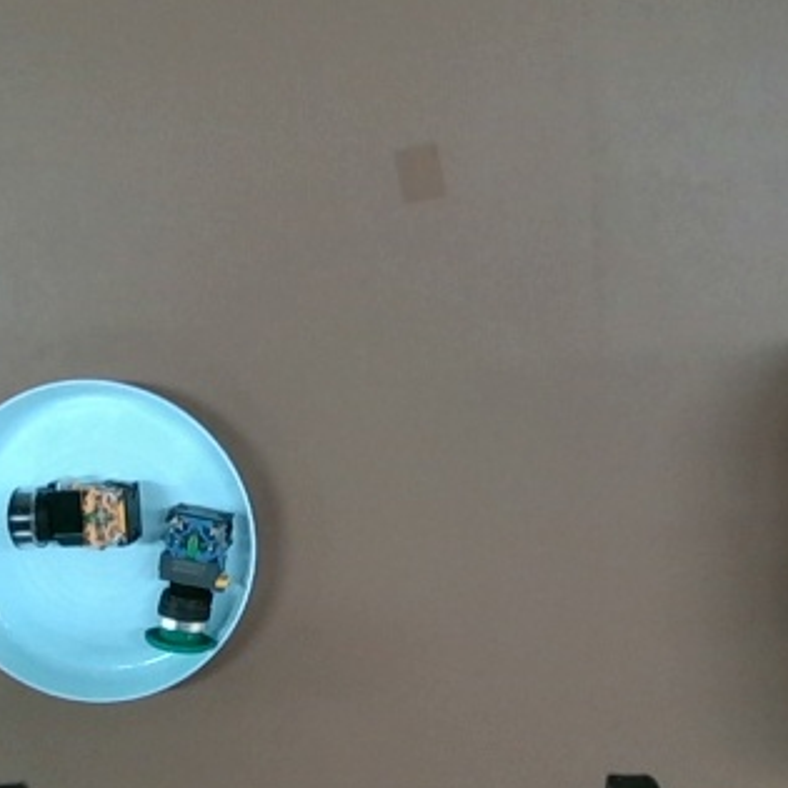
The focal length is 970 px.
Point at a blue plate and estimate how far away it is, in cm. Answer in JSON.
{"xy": [53, 614], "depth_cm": 56.4}
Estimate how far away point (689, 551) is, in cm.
54.1
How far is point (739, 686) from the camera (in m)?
0.55
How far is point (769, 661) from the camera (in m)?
0.55
